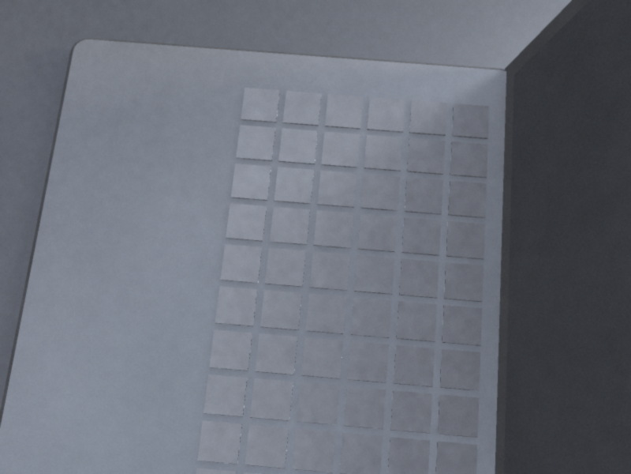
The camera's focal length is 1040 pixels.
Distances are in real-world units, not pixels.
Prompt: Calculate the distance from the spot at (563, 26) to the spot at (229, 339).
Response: Looks like 0.188 meters.

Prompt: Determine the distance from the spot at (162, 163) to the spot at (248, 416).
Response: Just about 0.120 meters.

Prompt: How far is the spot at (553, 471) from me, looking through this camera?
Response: Maybe 0.367 meters.

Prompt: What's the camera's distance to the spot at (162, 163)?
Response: It's 0.461 meters away.

